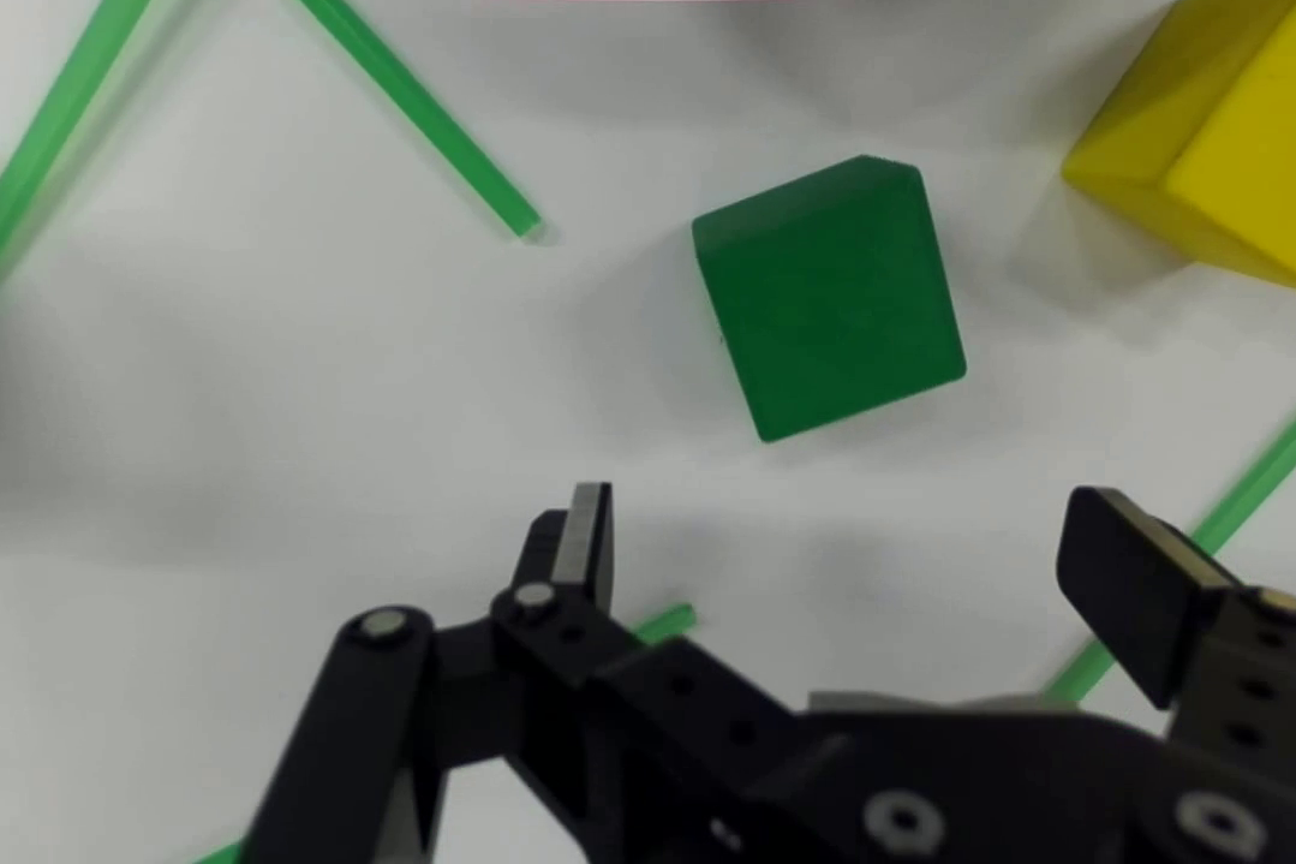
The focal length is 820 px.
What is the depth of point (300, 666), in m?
0.278
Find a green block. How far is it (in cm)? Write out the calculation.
Pixel: (818, 252)
Opposite edges: (724, 330), (940, 257)
Size in the image = sqrt((940 - 724)**2 + (330 - 257)**2) = 228 px
Actual size ~ 4.8 cm
Distance from the camera = focal length * actual size / size in the image = 820 * 4.8 / 228 = 17.3 cm
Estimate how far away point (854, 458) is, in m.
0.250
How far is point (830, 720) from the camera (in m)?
0.085
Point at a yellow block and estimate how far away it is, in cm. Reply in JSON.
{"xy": [1266, 141], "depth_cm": 16.9}
